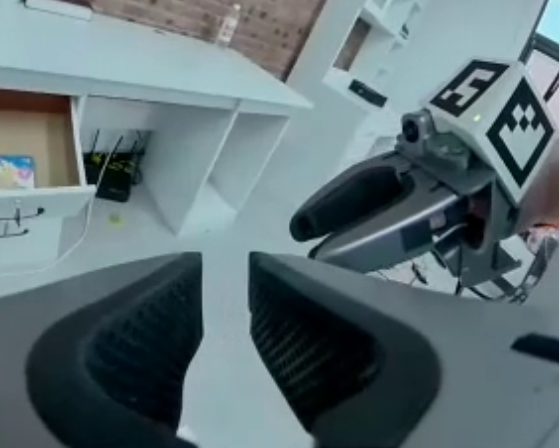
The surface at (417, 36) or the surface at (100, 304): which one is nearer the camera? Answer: The surface at (100, 304)
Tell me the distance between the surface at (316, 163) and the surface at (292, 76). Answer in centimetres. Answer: 66.9 centimetres
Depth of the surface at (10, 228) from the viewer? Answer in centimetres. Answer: 75.3 centimetres
